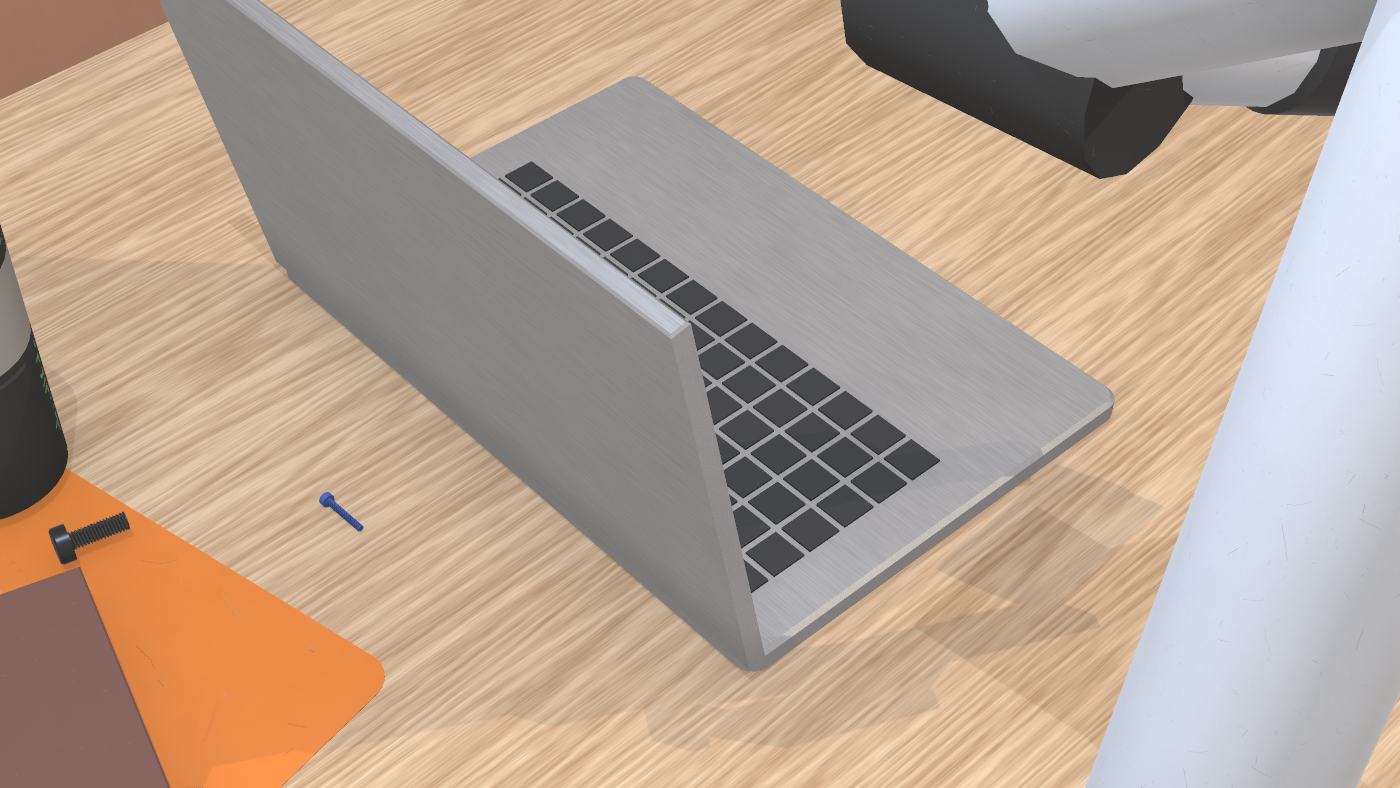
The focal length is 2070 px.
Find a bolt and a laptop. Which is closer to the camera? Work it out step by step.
Bolt: pixel (84, 536), depth: about 80.7 cm
Laptop: pixel (608, 377), depth: about 67.8 cm
Comparison: 67.8 < 80.7
Closer: laptop
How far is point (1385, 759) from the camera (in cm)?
74.3
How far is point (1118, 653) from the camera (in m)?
0.78
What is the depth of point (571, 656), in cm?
77.6
